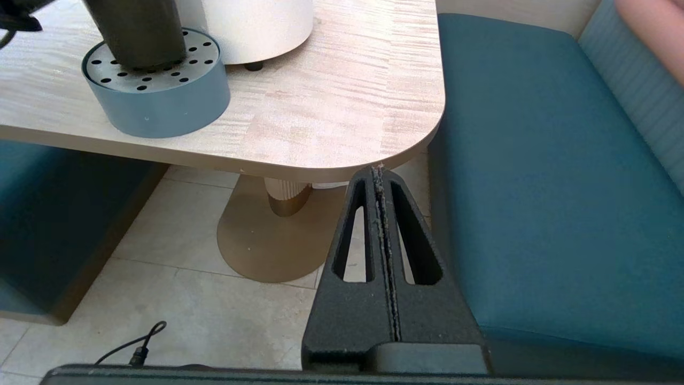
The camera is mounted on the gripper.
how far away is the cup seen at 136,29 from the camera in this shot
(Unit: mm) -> approx. 277 mm
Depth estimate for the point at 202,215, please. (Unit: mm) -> approx. 1136 mm
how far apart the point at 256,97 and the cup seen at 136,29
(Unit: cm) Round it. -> approx. 12 cm
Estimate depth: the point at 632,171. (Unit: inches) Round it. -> approx. 31 in
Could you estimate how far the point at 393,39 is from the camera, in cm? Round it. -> approx. 48 cm
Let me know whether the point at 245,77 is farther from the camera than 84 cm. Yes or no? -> no
